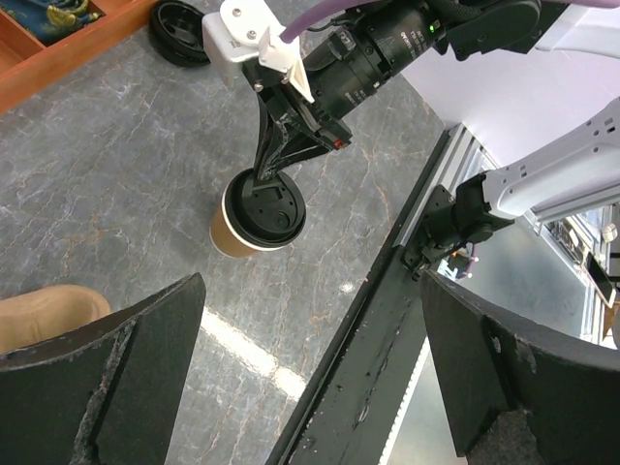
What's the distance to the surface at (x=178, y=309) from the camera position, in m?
about 0.121 m
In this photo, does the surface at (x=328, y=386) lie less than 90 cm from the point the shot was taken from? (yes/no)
yes
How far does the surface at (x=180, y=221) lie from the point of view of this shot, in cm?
about 44.5 cm
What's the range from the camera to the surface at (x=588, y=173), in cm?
about 43.0 cm
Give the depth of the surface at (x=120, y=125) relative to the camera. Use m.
about 0.441 m
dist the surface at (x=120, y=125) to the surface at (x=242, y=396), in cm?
about 34.3 cm
